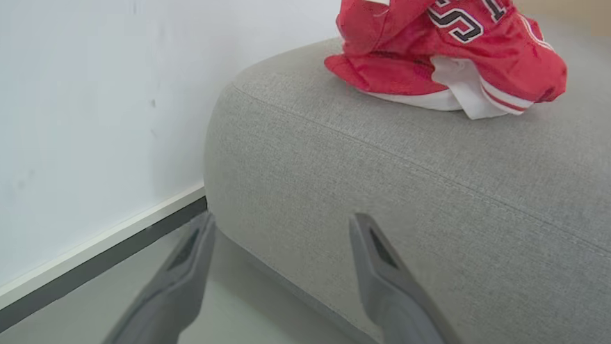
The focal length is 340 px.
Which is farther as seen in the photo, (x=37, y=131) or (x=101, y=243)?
(x=101, y=243)

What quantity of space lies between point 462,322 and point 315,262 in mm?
163

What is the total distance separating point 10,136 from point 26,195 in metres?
0.077

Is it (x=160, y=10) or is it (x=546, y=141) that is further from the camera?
(x=160, y=10)

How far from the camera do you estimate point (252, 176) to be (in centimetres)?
40.5

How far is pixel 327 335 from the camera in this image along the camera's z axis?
0.494m

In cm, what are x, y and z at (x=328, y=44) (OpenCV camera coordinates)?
(3.4, -18.8, 52.5)

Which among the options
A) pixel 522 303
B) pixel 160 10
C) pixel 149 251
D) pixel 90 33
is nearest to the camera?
pixel 522 303

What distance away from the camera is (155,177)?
21.58 inches

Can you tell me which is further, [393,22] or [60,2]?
[60,2]

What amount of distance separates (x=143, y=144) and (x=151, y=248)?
19.5 centimetres

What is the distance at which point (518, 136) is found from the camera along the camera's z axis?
333 millimetres

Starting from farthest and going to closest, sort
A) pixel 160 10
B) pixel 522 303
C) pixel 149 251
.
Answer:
pixel 149 251 > pixel 160 10 > pixel 522 303

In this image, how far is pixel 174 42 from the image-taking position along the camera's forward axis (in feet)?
1.625

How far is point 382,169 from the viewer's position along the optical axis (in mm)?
330

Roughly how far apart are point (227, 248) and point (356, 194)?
1.133 ft

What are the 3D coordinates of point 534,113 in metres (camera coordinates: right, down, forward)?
(0.238, -0.060, 0.367)

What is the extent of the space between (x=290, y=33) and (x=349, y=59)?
36.5 centimetres

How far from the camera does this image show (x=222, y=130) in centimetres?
42.1

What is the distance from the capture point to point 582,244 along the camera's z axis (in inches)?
10.44

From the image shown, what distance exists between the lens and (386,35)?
1.045 feet

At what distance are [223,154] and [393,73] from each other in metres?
0.217

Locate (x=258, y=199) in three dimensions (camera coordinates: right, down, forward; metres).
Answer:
(-0.056, 0.034, 0.410)
